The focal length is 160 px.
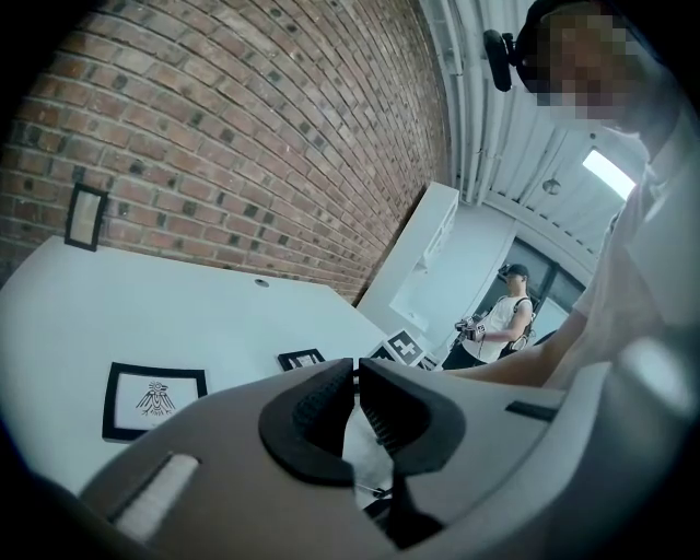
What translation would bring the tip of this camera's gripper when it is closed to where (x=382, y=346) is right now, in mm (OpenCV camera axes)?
(37, 56, 140)

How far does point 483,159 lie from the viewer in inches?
50.38

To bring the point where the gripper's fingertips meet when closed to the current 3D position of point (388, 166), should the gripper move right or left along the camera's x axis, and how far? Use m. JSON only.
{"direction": "right", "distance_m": 0.208}

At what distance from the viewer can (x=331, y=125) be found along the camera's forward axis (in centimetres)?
51.9

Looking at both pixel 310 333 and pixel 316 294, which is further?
pixel 316 294

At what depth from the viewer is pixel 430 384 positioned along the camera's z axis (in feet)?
0.218

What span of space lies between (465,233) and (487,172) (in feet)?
3.190

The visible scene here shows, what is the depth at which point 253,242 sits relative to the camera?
57.5 centimetres

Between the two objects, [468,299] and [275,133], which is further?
[468,299]

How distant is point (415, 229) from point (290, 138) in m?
1.169

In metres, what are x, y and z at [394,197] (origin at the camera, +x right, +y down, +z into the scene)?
(0.298, -0.595, 1.137)

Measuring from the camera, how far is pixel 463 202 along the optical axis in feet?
7.156

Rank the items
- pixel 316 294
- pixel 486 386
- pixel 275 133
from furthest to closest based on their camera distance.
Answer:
pixel 316 294, pixel 275 133, pixel 486 386

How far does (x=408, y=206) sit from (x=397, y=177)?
39.4 cm

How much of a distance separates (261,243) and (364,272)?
94.8 cm

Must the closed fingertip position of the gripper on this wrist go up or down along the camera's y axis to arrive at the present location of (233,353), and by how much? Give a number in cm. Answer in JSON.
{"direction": "down", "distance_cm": 10.1}

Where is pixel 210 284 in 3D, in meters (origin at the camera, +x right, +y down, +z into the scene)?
(-0.426, 0.022, 0.400)

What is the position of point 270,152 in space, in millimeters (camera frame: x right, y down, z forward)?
(-278, -418, 440)

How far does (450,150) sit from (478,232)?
1283 mm

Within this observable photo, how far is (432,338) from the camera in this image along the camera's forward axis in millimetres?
2179

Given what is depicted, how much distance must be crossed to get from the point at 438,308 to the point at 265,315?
2.302 meters

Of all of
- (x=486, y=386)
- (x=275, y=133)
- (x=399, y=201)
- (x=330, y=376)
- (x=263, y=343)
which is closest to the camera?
(x=486, y=386)

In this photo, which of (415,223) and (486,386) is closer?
(486,386)

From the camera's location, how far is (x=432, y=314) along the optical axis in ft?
7.245

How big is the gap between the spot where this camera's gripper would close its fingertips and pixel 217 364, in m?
0.304

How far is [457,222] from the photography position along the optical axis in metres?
2.211

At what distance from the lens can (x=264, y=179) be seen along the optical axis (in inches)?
18.91
